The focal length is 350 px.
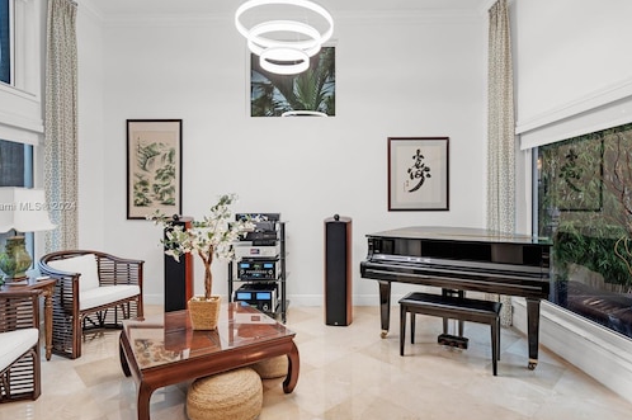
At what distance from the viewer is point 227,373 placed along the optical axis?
2176 mm

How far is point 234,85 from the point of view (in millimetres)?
4482

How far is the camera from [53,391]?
253 centimetres

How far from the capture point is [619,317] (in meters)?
2.67

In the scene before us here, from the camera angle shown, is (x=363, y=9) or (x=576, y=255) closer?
(x=576, y=255)

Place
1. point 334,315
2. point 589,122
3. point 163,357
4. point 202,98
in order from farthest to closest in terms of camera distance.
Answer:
point 202,98
point 334,315
point 589,122
point 163,357

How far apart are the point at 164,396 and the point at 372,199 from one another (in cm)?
305

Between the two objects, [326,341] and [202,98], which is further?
[202,98]

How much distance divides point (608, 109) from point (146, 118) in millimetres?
4781

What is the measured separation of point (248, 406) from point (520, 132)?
3.59m

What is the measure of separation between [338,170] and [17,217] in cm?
318

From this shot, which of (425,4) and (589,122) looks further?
(425,4)

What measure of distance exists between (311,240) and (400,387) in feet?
7.49

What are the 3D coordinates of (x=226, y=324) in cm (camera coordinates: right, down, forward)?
(-65, 84, 261)

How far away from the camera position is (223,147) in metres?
4.51

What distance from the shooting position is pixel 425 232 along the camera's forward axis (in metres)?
3.45

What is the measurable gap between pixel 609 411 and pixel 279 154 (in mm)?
3820

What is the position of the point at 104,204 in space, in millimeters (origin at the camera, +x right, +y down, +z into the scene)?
(-2701, -67, 4551)

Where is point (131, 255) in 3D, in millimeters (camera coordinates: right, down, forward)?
(-2370, 586, 4573)

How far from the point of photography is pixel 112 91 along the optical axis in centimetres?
452

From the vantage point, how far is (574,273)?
318 centimetres

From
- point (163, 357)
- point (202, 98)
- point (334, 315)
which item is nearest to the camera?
point (163, 357)

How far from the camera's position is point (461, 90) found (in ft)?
14.4
